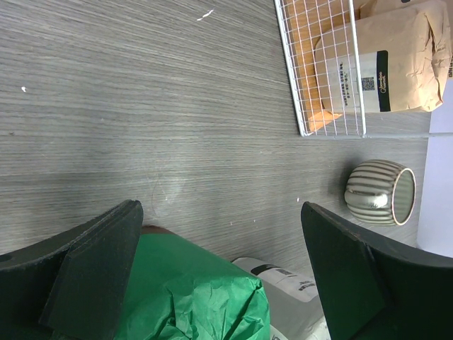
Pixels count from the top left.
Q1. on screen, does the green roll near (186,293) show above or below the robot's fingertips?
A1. The green roll near (186,293) appears below the robot's fingertips in the picture.

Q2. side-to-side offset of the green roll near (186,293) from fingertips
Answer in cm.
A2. 1.6 centimetres left or so.

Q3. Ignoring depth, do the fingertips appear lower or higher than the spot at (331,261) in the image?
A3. The fingertips are higher in the image.

